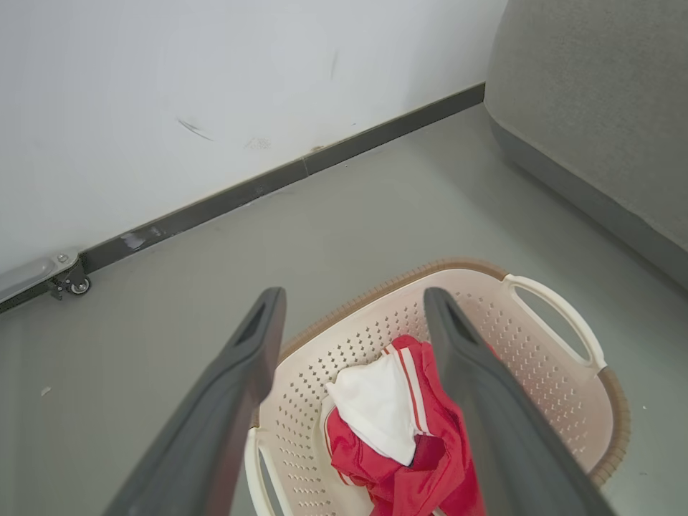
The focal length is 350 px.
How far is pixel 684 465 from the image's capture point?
0.352 m

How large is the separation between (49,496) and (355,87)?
0.824 meters

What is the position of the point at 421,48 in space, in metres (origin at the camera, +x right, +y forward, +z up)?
(0.153, 0.688, 0.414)

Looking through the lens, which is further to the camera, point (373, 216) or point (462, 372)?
point (373, 216)

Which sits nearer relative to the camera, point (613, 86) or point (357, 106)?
point (613, 86)

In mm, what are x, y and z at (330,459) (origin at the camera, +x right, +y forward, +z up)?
(-16, 385, -229)

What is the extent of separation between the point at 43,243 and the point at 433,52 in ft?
2.715

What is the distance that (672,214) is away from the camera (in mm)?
382

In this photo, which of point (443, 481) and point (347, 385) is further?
point (347, 385)

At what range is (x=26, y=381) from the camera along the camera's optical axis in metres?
0.580

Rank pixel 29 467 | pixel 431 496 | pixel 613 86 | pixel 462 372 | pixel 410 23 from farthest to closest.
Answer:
1. pixel 410 23
2. pixel 29 467
3. pixel 613 86
4. pixel 431 496
5. pixel 462 372

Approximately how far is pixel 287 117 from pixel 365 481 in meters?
0.614

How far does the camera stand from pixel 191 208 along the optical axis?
0.720 meters

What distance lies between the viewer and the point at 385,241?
2.079 ft

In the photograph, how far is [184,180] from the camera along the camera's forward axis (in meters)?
0.680

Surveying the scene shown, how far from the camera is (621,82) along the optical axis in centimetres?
37.6

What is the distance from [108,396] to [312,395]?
0.356m

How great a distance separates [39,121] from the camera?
52.5 cm

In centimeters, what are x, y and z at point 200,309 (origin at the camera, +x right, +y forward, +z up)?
(-24.8, 61.3, -9.1)

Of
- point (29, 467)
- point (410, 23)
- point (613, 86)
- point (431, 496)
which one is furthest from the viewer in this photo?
point (410, 23)

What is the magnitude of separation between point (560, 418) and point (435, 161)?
55.2 centimetres

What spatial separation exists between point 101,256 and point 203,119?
0.344 m

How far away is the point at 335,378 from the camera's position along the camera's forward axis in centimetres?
42.5
